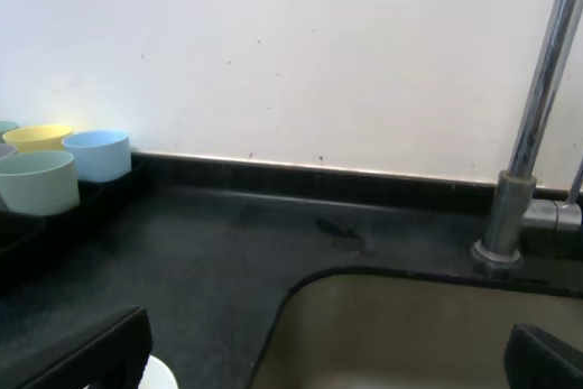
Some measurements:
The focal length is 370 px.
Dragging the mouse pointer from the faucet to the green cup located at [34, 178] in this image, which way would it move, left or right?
Left

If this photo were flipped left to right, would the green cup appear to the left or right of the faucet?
Right

